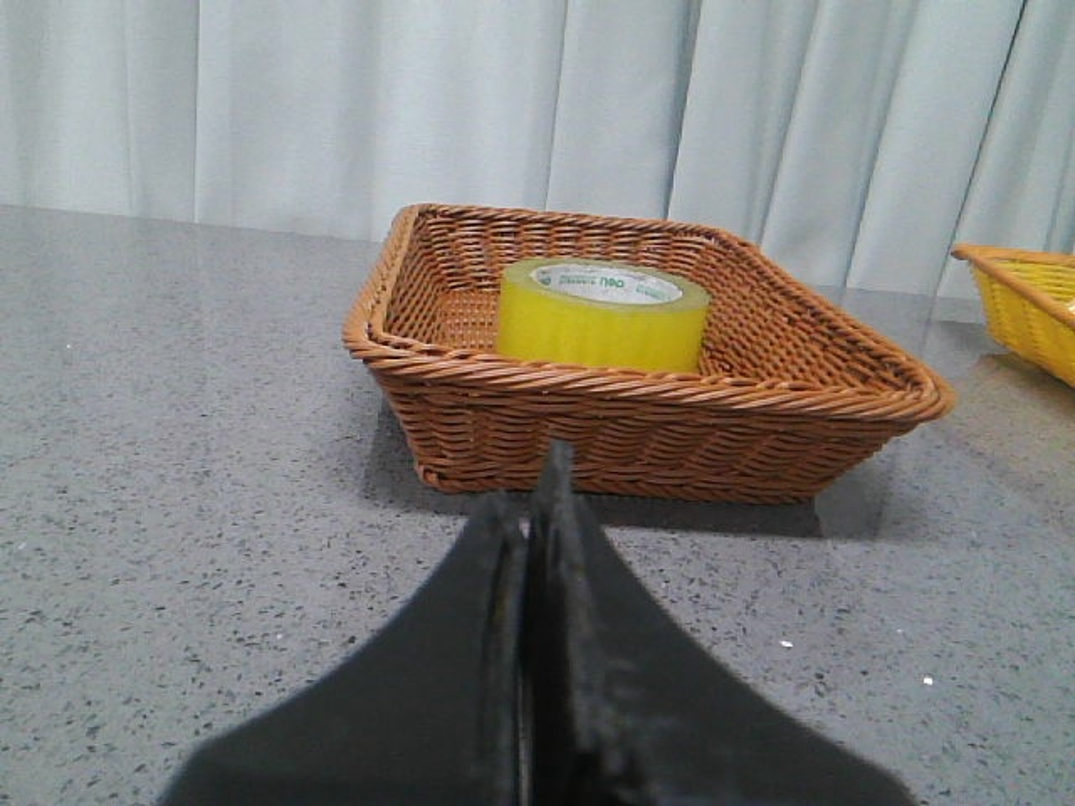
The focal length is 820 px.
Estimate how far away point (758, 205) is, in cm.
78.4
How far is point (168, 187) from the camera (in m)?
0.75
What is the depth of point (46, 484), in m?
0.31
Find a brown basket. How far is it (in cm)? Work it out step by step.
Position in the image: (672, 420)
Edge pixels: (344, 345), (927, 364)
Apparent span = √((927 - 344)² + (364 - 345)²) = 583 px
Actual span ≈ 23.9 cm
Distance from the camera = focal length · actual span / apparent span = 820 · 23.9 / 583 = 33.6 cm
